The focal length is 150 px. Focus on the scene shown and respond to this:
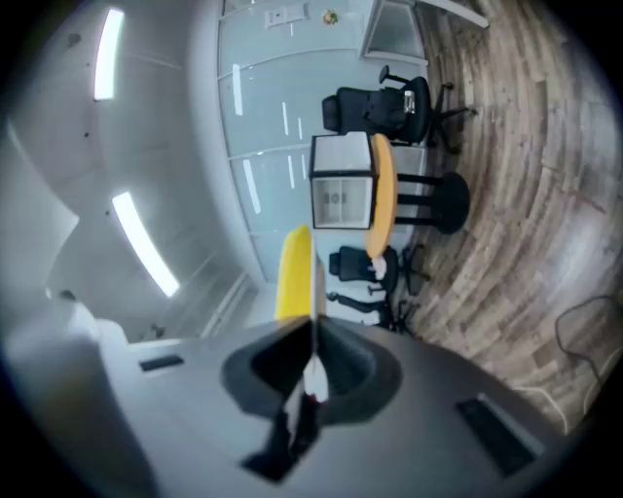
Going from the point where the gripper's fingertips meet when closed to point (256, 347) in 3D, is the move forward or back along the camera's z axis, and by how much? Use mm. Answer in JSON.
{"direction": "back", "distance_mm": 49}

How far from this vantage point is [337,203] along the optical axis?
47.81 inches

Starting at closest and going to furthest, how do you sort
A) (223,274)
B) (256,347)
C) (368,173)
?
(256,347) < (368,173) < (223,274)

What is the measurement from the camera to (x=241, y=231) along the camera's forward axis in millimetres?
2121

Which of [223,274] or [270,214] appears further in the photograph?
[223,274]

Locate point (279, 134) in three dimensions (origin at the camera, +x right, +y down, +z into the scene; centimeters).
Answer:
(-37.1, -118.6, 132.8)

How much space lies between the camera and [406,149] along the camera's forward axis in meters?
1.26

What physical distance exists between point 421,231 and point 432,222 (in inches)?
13.70

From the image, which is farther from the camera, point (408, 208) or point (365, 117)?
point (408, 208)

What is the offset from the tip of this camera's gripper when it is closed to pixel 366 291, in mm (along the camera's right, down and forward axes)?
(877, 717, 2222)

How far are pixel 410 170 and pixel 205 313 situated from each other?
3.88 meters

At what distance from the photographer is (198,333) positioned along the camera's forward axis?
6.546 feet

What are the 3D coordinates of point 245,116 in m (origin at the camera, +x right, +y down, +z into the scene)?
(-0.767, -1.445, 1.229)

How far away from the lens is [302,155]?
1423 millimetres

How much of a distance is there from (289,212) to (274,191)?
1.080ft

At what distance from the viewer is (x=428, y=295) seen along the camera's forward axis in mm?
1273

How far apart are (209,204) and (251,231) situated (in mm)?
798

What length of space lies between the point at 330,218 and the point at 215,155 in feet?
5.63

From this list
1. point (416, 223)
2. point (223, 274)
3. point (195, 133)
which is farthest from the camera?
point (223, 274)

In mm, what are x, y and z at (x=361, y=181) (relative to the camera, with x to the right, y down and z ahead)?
(373, -511, 1083)

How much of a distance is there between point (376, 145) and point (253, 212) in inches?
65.42

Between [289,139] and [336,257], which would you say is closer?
[289,139]

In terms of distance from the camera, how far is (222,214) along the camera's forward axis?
2.00 metres

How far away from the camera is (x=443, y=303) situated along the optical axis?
102.0 centimetres

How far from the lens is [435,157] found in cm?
107.8

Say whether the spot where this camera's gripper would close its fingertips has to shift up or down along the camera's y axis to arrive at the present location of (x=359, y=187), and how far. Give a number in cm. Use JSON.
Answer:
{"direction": "up", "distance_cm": 52.3}

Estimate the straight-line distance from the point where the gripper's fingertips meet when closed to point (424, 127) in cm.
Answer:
126.3
